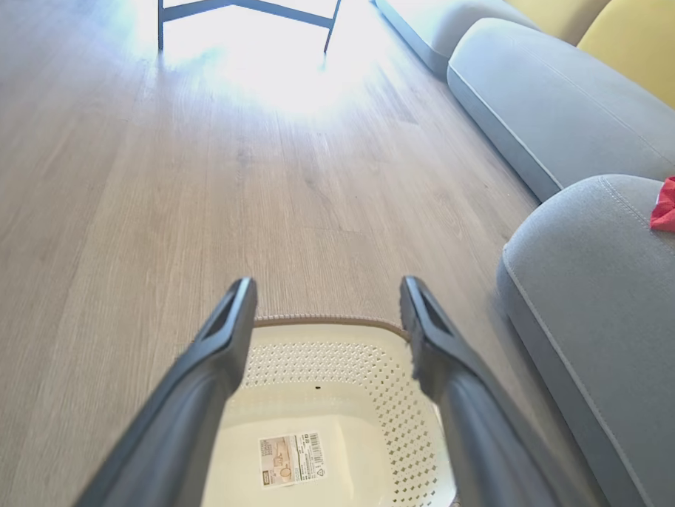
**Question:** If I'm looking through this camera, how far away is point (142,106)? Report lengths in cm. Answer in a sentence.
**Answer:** Looking through the camera, point (142,106) is about 88.8 centimetres away.

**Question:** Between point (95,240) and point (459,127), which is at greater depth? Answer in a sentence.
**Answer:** Given point (95,240) and point (459,127), the farther one from the lens is point (459,127).

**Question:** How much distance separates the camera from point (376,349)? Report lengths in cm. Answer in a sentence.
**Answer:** Point (376,349) lies at roughly 50.4 centimetres from the camera.

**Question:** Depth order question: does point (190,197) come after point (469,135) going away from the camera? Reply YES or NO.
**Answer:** NO.

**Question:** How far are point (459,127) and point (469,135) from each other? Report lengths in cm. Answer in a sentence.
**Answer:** The distance from point (459,127) to point (469,135) is 5.4 centimetres.

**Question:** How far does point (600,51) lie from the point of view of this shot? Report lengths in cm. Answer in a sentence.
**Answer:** Judging by eye, point (600,51) is 151.5 centimetres from the camera.

